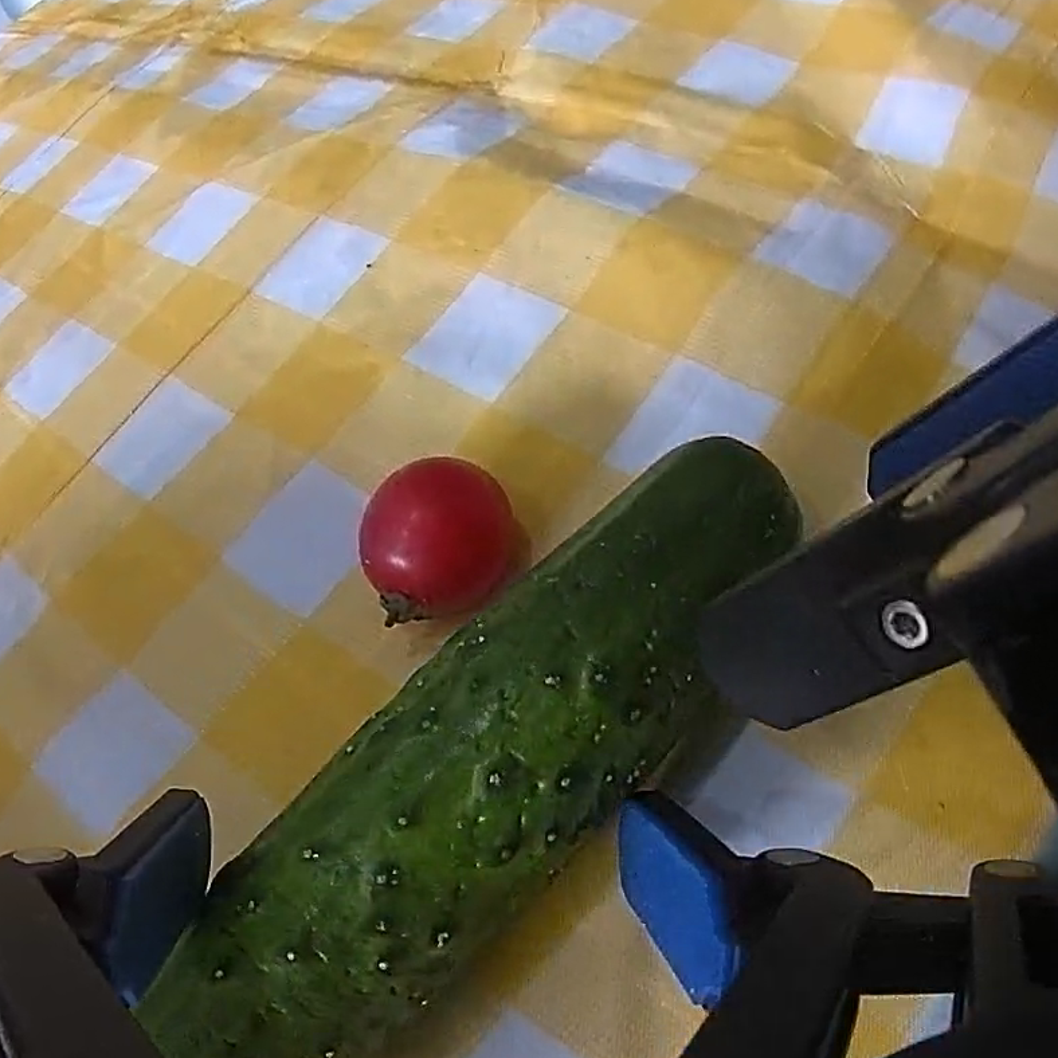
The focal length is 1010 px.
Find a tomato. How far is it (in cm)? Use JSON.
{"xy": [438, 532], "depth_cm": 18.2}
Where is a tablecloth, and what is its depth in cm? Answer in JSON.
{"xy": [285, 215], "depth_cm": 27.5}
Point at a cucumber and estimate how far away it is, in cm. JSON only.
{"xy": [489, 753], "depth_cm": 13.6}
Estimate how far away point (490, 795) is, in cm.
13.5
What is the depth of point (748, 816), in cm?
15.9
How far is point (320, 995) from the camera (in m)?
0.127
